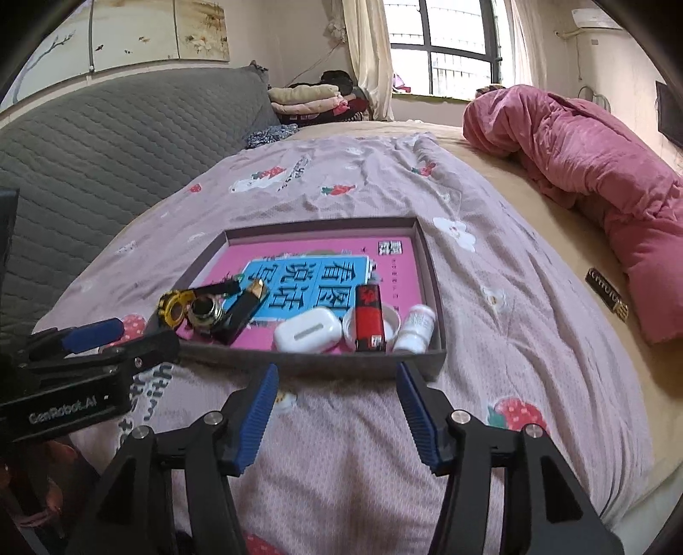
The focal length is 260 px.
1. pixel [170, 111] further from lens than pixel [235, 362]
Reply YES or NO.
YES
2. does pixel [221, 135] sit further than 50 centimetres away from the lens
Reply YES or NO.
YES
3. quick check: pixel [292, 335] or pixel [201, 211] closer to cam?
pixel [292, 335]
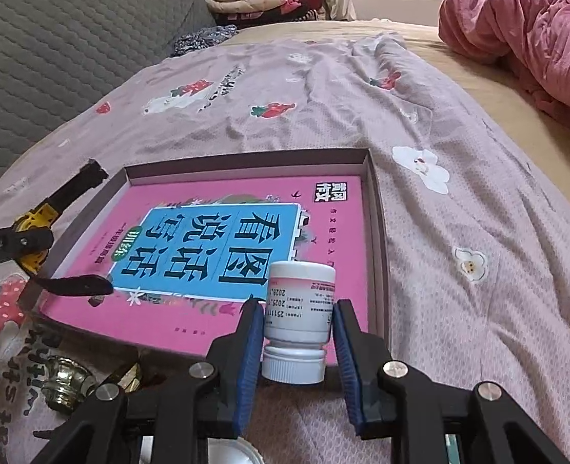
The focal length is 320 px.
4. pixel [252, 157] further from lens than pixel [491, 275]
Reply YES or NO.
YES
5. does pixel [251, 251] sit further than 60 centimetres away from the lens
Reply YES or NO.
NO
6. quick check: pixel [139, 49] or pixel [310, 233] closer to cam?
pixel [310, 233]
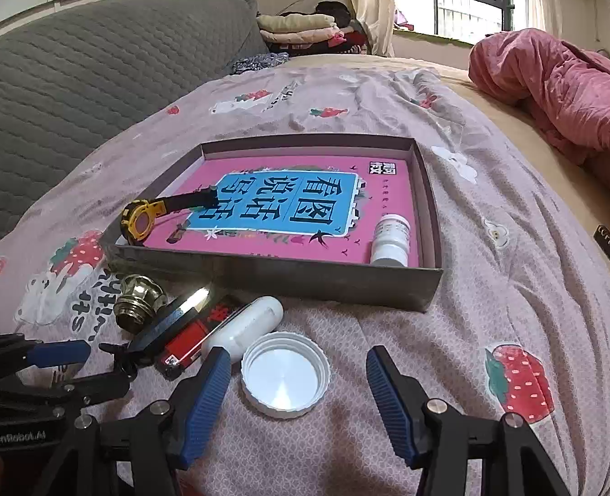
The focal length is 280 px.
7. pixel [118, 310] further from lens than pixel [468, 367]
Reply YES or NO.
YES
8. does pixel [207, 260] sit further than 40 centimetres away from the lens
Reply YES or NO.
NO
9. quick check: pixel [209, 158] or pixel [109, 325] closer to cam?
pixel [109, 325]
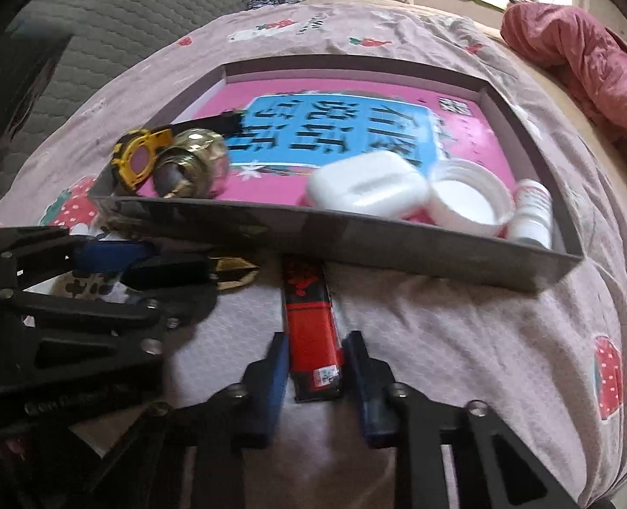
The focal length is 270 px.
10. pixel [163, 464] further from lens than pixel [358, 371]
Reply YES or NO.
NO
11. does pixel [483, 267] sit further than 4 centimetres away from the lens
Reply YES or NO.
YES
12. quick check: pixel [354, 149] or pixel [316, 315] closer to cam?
pixel [316, 315]
